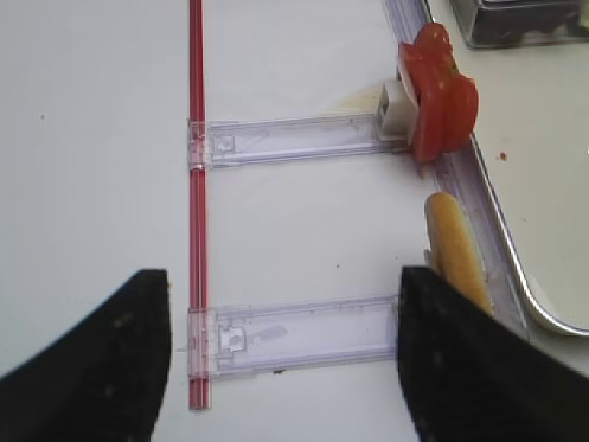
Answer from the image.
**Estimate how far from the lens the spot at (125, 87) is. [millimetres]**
431 mm

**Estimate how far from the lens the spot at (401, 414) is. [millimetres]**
321 mm

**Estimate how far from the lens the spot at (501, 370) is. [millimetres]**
80 mm

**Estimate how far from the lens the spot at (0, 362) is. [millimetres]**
332 mm

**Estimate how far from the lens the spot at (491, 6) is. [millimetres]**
417 mm

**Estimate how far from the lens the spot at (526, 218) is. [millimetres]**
376 mm

